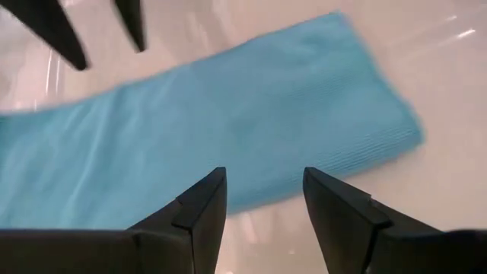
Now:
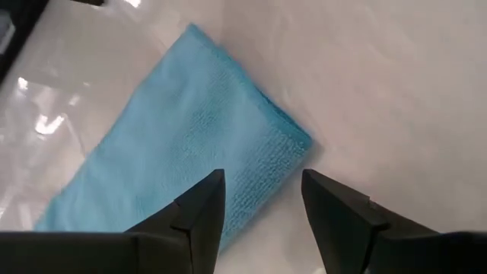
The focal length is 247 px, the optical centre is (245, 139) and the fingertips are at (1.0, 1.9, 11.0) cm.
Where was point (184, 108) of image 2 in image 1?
[306, 76]
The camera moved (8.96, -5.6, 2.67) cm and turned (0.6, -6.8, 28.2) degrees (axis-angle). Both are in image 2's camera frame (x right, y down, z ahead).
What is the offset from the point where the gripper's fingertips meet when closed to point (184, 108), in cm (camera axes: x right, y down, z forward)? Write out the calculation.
In image 1: (306, 76)
Lens distortion: small
Corrected for the turn = (306, 76) rotated by (-0.6, 6.8, -28.2) degrees = (299, 48)
Disparity in x = 299 − 184 = 115 px
Pixels from centre = 299 − 245 = 54 px
Depth = (focal length × move right − pixels from centre × move ahead) ÷ disparity = (247 × 8.96 − 54 × 2.67) ÷ 115 = (2213.12 − 144.18) ÷ 115 = 2068.94 ÷ 115 = 18.0 cm
Right of the camera = (x − centre x) × depth ÷ focal length = (184 − 245) × 18.0 ÷ 247 = -4.4 cm
Down from the camera = (y − centre y) × depth ÷ focal length = (108 − 139) × 18.0 ÷ 247 = -2.3 cm
From the fingertips = (right, down, depth) − fingertips = (-4.4, -2.3, 18.0) − (1.0, 1.9, 11.0) = (-5.4, -4.2, 7.0) cm
Is that point where the fingertips would close? no
